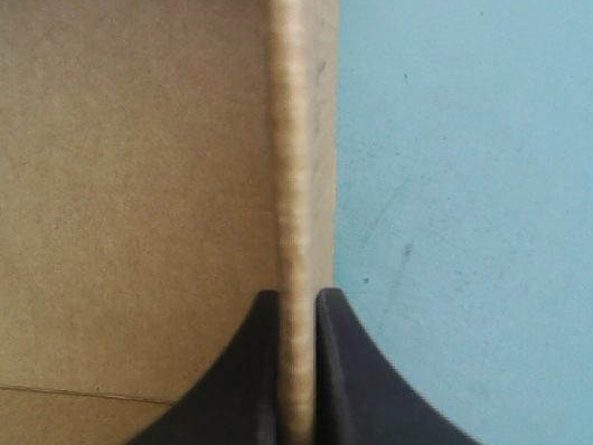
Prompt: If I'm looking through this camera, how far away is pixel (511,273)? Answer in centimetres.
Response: 40.4

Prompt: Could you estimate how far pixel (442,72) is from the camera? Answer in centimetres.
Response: 44.1

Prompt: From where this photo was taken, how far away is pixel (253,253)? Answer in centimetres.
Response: 16.9

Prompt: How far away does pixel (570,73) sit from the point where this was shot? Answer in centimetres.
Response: 43.7

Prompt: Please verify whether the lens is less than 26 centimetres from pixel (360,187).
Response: No

